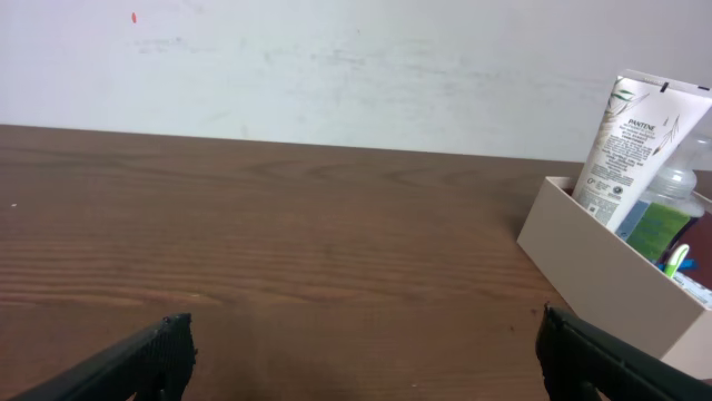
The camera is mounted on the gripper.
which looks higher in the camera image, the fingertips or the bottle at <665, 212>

The bottle at <665, 212>.

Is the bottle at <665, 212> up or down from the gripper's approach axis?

Down.

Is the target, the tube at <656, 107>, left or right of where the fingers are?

Right.

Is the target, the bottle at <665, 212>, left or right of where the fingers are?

Right.

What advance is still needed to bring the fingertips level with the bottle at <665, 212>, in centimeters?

25 cm.

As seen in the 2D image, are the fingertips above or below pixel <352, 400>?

Above.

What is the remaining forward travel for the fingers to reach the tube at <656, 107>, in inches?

10 in.

